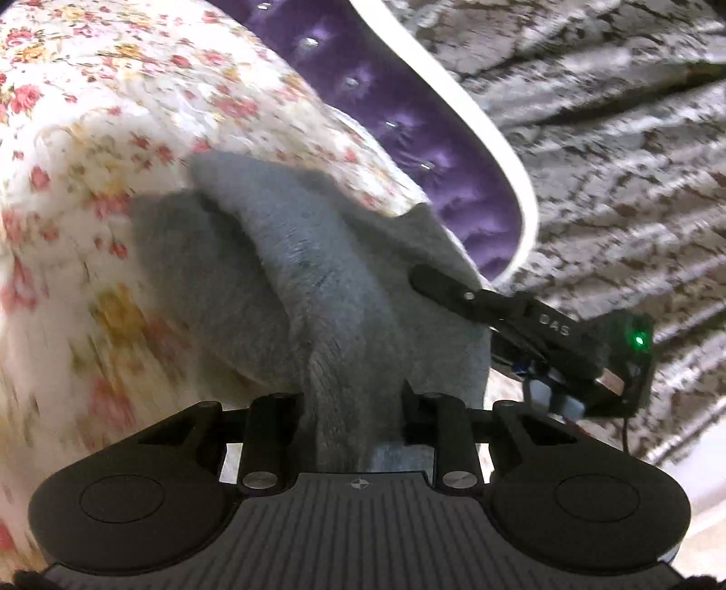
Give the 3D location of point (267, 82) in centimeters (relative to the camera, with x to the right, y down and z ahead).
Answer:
(-9.9, -24.2, 30.5)

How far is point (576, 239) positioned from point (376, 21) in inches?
26.19

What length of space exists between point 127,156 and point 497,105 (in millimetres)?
582

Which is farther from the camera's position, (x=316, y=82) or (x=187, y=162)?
(x=316, y=82)

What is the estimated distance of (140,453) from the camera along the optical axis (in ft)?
0.202

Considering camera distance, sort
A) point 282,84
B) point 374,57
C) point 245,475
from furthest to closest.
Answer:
point 374,57 → point 282,84 → point 245,475

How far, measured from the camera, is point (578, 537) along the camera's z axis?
0.039 metres

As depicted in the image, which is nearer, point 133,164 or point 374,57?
point 133,164

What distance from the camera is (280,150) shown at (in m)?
0.286

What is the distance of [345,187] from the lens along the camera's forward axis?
1.189 ft

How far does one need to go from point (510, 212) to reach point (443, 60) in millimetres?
339

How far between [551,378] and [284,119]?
1.130ft

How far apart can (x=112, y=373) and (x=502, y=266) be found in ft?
2.597

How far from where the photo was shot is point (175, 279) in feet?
0.484

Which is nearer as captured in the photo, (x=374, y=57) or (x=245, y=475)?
(x=245, y=475)

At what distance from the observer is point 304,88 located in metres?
0.358

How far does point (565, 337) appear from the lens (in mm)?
175

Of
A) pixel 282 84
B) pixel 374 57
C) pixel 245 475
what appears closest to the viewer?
pixel 245 475

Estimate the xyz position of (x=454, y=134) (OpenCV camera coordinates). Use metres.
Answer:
(0.163, -0.287, 0.508)

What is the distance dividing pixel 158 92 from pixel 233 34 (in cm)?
16.4

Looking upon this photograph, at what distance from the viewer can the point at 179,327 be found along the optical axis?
15.2 cm

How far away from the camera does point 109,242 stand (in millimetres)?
130

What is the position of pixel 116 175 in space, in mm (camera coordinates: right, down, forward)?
(-133, -70, 141)
